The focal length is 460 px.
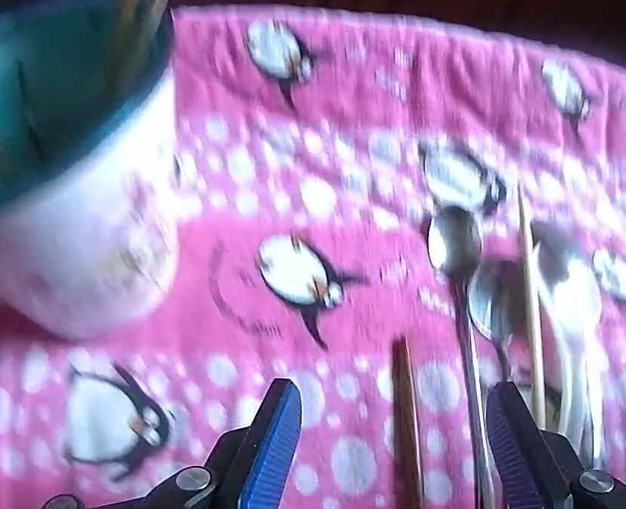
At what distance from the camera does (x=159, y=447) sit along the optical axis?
17.5 centimetres

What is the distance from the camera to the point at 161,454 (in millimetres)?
174

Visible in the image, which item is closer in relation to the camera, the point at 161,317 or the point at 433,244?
the point at 161,317

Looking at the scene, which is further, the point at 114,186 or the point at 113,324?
the point at 113,324

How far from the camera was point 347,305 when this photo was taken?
219mm

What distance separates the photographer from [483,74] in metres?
0.266

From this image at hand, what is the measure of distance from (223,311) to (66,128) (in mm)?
108

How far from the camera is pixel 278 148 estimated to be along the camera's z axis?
0.263 metres

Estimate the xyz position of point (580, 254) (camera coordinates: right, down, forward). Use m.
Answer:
(0.160, -0.002, 0.246)

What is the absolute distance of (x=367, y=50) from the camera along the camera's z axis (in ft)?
0.864

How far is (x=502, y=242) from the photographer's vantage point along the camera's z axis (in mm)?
249

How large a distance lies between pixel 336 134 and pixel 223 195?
7.4cm

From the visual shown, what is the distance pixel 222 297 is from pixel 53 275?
9.0cm

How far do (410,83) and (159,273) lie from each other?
0.601 feet

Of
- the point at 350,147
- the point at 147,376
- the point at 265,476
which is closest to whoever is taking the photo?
the point at 265,476

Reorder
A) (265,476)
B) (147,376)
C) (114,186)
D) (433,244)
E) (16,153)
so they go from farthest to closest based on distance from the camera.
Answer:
(433,244) → (147,376) → (16,153) → (114,186) → (265,476)

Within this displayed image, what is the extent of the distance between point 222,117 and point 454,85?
14.3 cm

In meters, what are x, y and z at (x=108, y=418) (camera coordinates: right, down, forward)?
(-0.092, 0.068, 0.180)

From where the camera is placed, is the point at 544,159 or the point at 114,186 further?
the point at 544,159

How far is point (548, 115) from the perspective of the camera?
0.892ft

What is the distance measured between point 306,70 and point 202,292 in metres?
0.142

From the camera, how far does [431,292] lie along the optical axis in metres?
0.225

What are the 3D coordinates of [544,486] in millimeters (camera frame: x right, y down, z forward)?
(39, 40, 66)
